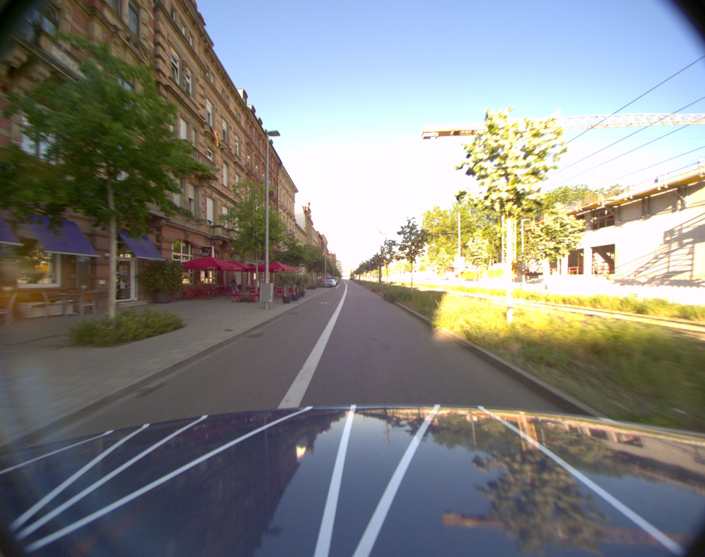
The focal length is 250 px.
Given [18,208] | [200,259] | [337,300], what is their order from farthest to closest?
1. [337,300]
2. [200,259]
3. [18,208]

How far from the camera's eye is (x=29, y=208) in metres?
4.85

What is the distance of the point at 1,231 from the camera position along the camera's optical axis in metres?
7.26

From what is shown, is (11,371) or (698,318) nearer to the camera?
(11,371)

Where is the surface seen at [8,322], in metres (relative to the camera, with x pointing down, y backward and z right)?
(1.18, -7.13, -9.95)

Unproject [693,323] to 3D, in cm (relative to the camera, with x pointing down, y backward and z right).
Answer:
(150, -874, 1201)

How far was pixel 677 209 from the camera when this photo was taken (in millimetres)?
23037

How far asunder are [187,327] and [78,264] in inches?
237

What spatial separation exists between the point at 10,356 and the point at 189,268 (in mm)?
10078

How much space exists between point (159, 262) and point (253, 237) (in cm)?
491

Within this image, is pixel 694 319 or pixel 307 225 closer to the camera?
pixel 694 319

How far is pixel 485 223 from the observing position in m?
64.1

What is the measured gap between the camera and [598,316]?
10.5 m

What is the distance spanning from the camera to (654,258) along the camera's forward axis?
25.0 meters

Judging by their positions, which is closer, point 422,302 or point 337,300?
point 422,302

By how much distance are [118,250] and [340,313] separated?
484 inches

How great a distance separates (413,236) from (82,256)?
15284mm

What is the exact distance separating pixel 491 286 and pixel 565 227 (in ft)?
33.7

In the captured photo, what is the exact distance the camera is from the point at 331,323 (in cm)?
938

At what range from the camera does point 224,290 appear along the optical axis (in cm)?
1904

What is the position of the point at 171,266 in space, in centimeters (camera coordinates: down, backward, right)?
(-76, -1308, -962)

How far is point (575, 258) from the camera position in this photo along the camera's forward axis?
41.7 metres

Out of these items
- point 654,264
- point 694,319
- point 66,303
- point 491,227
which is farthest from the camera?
point 491,227
